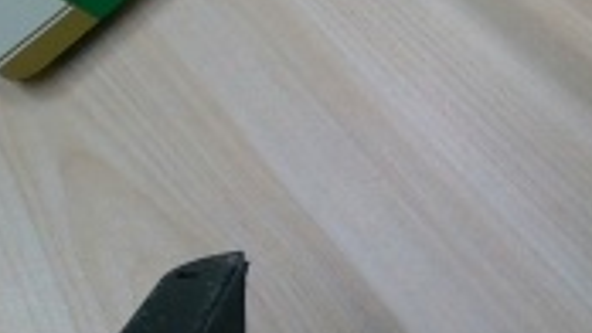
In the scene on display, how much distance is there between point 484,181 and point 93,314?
0.09 meters

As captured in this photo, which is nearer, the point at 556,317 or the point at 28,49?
the point at 556,317

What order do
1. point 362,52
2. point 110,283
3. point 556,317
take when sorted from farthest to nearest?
point 362,52 → point 110,283 → point 556,317

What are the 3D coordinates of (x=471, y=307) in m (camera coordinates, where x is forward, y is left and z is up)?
(0.149, -0.036, -0.029)

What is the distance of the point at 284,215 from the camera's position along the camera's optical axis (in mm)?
168

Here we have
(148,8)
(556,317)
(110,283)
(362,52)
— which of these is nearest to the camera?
(556,317)

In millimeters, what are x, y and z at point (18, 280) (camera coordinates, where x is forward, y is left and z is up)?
(172, 63, -26)

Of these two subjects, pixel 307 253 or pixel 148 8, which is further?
pixel 148 8

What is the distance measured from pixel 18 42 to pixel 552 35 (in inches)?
5.43

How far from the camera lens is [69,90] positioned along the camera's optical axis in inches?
7.85

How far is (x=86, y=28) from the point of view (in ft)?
0.67

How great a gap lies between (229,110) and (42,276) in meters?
0.06

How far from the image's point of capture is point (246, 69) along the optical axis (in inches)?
7.58

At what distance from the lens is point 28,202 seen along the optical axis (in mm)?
183

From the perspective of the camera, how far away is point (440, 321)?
0.15 meters

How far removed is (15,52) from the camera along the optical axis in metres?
0.20

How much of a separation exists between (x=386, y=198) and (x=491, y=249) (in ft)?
0.09

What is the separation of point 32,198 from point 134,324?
0.11m

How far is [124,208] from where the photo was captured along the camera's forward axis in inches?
6.97

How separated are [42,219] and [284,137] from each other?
0.06m

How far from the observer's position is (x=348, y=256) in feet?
0.53

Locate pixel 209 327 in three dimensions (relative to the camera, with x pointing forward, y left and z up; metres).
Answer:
(0.082, 0.010, -0.018)

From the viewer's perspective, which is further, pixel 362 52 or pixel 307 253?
pixel 362 52
